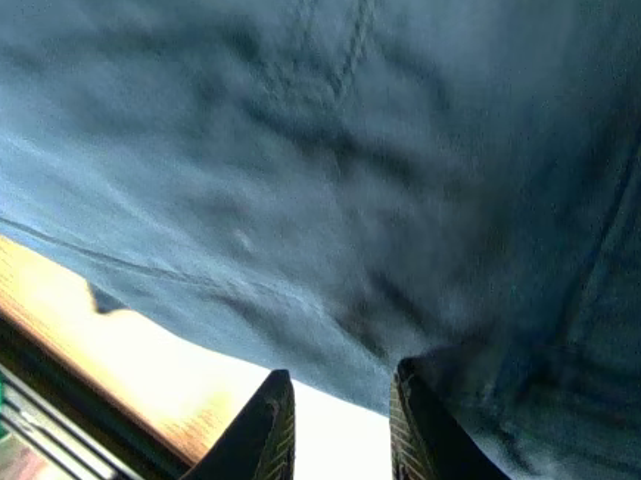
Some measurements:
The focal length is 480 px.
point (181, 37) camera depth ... 5.6 in.
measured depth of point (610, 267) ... 4.5 in.
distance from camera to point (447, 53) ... 4.3 in.
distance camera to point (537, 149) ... 4.3 in.
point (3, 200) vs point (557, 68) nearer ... Point (557, 68).
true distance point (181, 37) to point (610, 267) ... 5.3 in.
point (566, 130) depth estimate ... 4.2 in.
